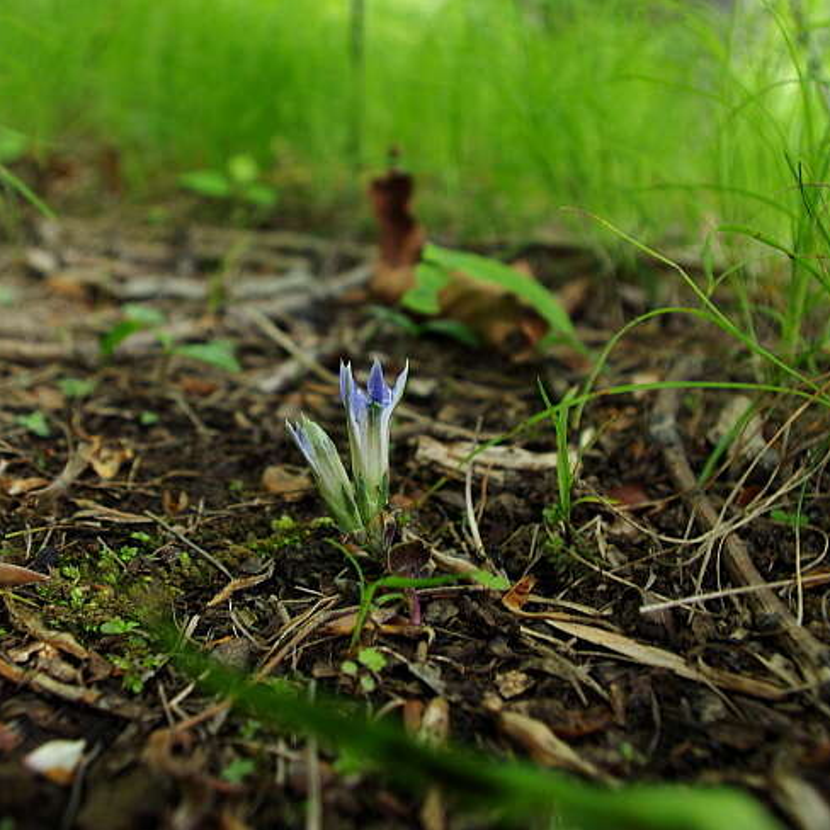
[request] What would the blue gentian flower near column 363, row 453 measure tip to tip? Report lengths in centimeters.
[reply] Best guess, 4.9 centimetres.
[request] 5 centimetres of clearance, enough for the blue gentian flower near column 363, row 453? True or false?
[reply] true
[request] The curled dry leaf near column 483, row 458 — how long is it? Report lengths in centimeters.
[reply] My estimate is 4.7 centimetres.
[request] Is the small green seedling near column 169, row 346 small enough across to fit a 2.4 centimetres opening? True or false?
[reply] false
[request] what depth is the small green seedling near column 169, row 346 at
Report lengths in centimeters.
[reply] It's about 42.6 centimetres away.
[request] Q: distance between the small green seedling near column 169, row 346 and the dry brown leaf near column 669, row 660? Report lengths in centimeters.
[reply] I'd say 24.6 centimetres.
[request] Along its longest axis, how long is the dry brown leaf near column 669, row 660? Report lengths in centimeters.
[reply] I'd put the dry brown leaf near column 669, row 660 at 6.4 centimetres.
